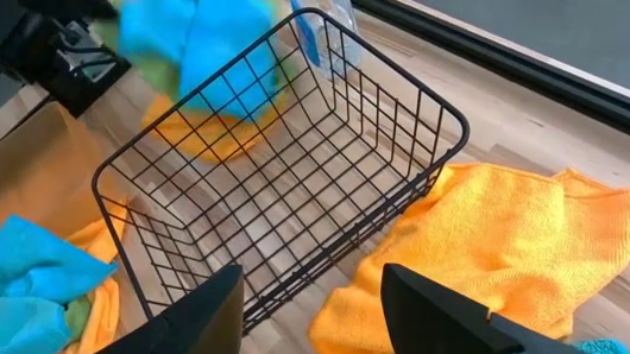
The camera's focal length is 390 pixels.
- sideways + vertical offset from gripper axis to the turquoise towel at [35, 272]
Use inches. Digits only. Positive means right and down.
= [-11, +6]
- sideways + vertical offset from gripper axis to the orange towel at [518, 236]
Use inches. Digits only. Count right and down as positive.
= [+8, +3]
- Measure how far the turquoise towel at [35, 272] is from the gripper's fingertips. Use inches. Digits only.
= 17
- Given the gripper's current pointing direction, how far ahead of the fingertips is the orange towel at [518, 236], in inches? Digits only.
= 8
